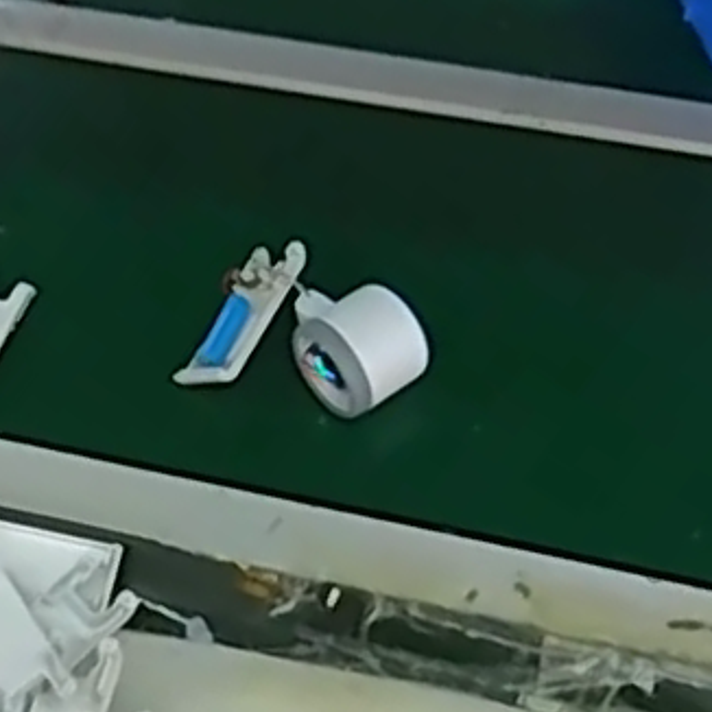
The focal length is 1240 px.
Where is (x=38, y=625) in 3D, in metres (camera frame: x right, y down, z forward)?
(-0.154, 0.131, 0.587)

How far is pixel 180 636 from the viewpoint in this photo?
1.979ft

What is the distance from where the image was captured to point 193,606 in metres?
0.611

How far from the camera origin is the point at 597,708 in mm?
587

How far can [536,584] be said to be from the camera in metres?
0.627

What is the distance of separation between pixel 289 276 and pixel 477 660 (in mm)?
246

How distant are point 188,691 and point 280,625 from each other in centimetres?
5.8

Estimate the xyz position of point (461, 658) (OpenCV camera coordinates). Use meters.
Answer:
(0.052, 0.148, 0.603)

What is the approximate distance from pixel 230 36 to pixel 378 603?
443 mm

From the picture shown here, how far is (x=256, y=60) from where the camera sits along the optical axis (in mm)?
857

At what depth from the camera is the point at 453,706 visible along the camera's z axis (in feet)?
1.925

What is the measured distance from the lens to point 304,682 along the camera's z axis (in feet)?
1.930

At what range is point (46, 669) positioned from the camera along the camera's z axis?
56.0cm

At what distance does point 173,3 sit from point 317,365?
35.8 centimetres

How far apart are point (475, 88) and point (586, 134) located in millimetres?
84

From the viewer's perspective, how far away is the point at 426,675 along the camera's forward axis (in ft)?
1.961

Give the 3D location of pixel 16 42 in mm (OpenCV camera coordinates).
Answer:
(-235, -216, 859)
